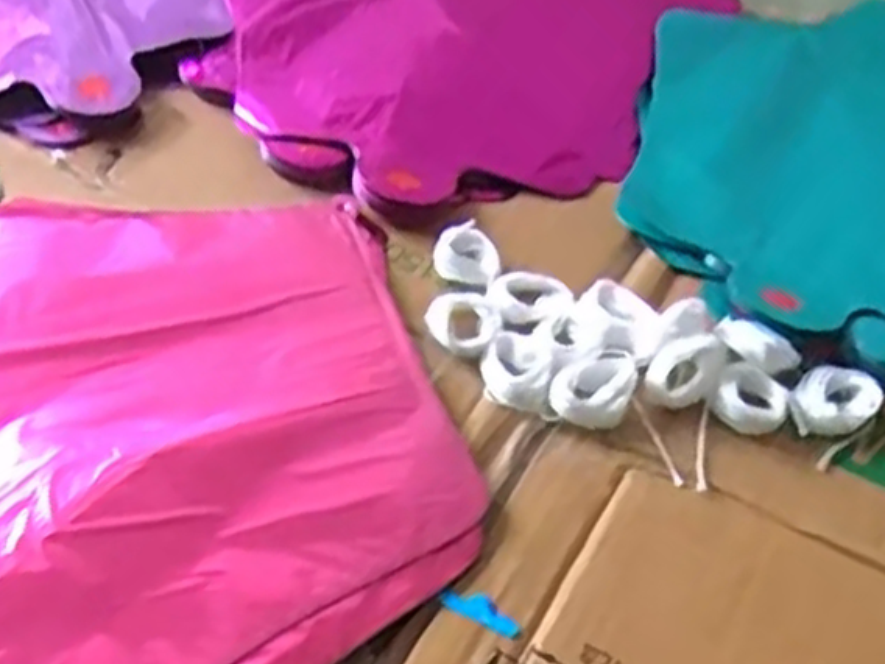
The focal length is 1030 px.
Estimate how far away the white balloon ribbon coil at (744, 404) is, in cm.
36.8
